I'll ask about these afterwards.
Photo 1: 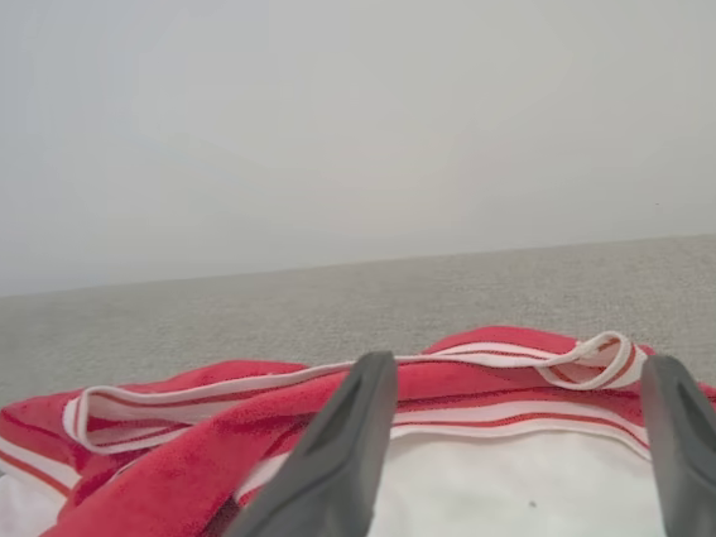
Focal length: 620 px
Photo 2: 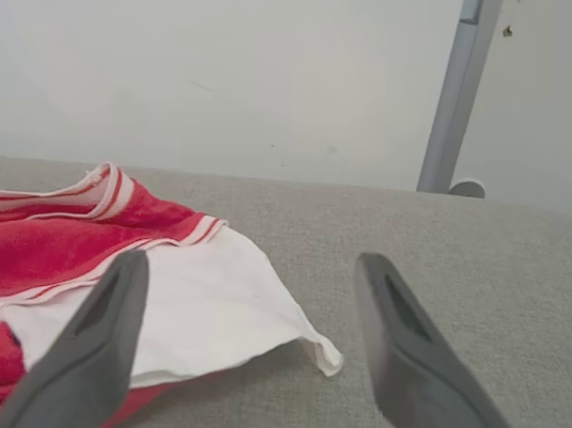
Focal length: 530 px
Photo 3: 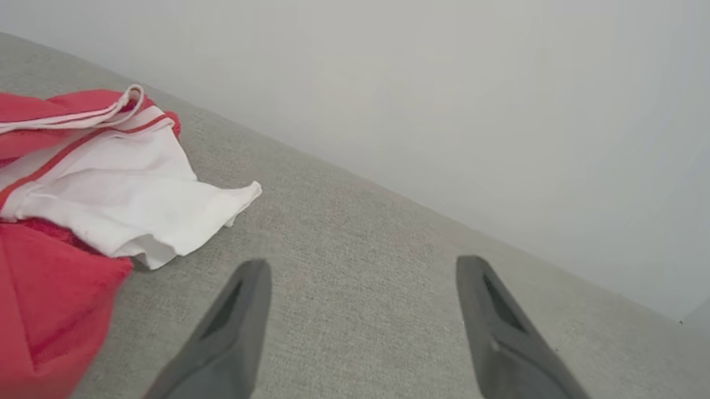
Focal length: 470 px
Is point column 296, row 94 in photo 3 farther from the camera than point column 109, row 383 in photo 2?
Yes.
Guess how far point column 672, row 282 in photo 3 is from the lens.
65.5 cm.
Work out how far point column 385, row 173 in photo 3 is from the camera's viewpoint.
56.8 cm.
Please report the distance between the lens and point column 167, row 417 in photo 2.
22.8 cm.
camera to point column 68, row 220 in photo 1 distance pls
65.5 cm.
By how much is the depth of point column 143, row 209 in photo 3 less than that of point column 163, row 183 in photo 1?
37.9 cm.
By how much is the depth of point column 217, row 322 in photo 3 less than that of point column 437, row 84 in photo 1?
40.5 cm.
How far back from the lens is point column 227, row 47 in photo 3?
49.4 cm.
